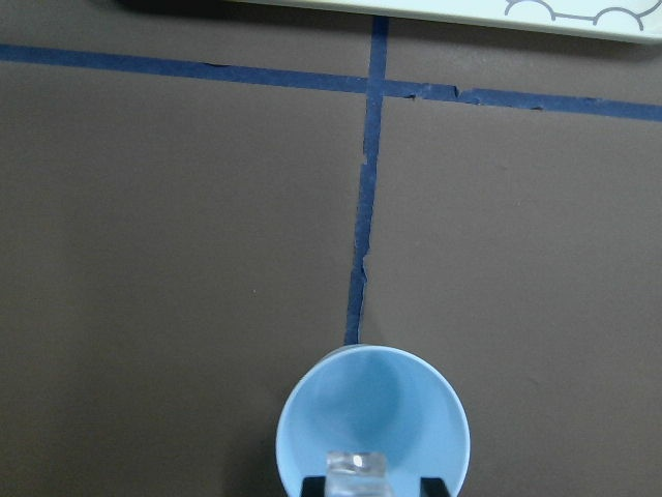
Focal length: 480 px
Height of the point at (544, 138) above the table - 0.0 centimetres.
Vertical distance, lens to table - 27.7 centimetres.
